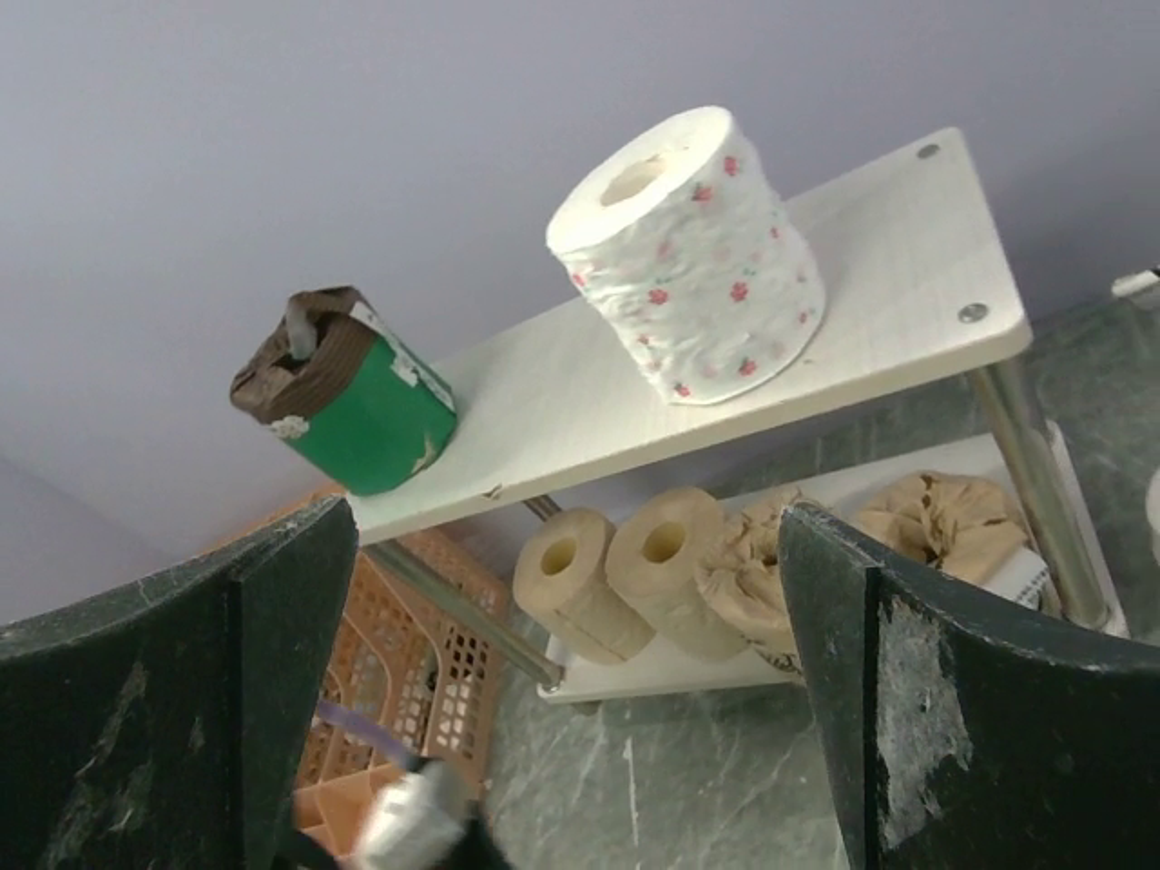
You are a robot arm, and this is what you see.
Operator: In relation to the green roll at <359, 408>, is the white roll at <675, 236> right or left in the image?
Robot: Right
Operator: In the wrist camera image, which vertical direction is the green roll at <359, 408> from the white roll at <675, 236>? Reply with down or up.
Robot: Down
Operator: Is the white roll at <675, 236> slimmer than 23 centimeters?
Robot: Yes
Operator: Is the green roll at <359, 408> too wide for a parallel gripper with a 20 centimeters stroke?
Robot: No
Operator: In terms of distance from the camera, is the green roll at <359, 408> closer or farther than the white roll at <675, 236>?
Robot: Farther
